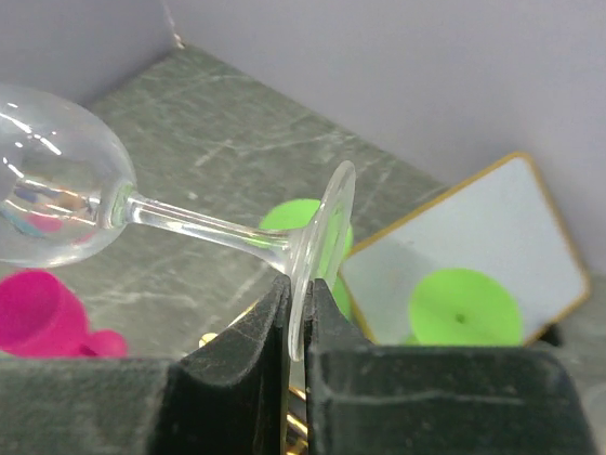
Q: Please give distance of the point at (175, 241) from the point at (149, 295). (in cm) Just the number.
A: 9.0
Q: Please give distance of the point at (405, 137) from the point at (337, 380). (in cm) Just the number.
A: 67.1
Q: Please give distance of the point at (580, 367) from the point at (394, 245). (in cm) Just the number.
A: 29.0
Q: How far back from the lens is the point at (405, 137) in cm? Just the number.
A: 66.7
